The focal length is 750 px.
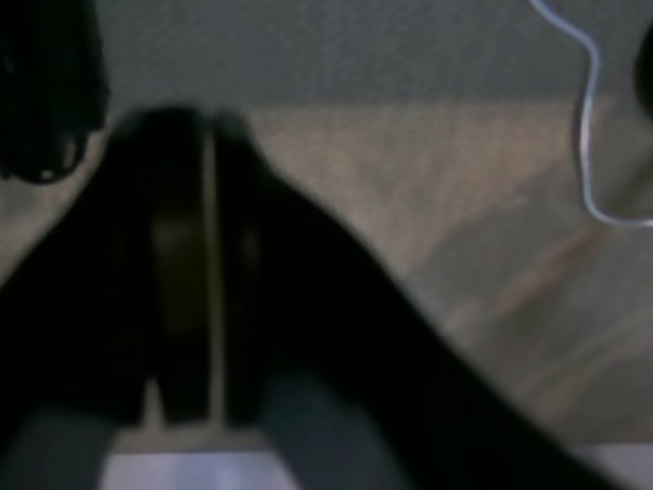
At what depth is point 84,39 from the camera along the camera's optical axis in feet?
1.715

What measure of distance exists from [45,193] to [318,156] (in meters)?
0.251

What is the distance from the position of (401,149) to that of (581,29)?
0.162 meters

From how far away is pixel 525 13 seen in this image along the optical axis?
1.937ft

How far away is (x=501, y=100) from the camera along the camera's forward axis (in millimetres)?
641

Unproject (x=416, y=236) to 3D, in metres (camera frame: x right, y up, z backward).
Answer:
(0.081, 0.009, -0.727)

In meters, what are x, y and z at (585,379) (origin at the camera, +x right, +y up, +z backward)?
(0.288, -0.152, -0.919)

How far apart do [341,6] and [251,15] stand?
67 mm

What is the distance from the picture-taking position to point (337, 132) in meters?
0.635

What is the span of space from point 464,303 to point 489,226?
4.01 inches

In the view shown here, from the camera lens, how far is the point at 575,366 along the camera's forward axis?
899mm

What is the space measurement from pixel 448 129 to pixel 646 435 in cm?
58.1

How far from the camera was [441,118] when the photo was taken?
64.2 cm

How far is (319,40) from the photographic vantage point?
57.5cm

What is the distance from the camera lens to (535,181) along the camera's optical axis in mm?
705

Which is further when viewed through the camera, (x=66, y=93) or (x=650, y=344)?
(x=650, y=344)

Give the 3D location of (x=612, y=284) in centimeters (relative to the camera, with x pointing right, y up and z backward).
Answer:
(28.1, -3.8, -81.3)

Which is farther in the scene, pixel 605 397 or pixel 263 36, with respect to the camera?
pixel 605 397

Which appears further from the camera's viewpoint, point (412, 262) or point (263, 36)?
point (412, 262)

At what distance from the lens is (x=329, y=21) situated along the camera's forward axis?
1.856ft

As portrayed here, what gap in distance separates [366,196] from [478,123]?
11.3cm
